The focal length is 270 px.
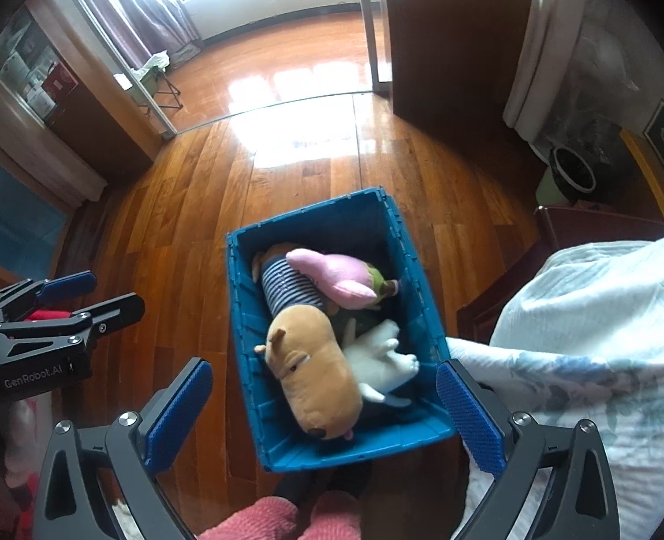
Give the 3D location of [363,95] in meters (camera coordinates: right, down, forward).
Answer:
(0.176, -0.953, 1.256)

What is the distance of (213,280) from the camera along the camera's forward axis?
38.17 inches

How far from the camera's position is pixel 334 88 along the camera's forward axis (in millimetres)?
1320

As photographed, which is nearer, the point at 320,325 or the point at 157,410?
the point at 157,410

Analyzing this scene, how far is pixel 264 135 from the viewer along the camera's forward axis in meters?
1.24

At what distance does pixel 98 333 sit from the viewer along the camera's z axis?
103 millimetres

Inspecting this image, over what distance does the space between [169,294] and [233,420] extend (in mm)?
577

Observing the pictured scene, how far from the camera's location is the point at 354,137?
1.13 metres

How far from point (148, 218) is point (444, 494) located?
1.74 m

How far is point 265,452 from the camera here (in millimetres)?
450

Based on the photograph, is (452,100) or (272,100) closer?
(452,100)

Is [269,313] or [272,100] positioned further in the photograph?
[272,100]

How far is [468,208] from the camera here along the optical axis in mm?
916

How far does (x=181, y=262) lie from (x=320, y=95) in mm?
1154

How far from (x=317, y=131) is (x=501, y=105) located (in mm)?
946

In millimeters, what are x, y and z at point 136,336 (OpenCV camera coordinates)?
(-860, 283, 940)

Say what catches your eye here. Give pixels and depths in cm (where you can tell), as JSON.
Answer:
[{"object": "blue plastic crate", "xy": [242, 345], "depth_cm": 54.3}, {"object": "striped shirt", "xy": [291, 285], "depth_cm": 63.1}, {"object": "white quilt", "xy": [596, 324]}, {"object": "pink plush", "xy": [326, 275], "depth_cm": 61.1}, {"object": "white plush", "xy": [383, 354], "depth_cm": 57.4}]

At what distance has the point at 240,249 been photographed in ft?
2.21
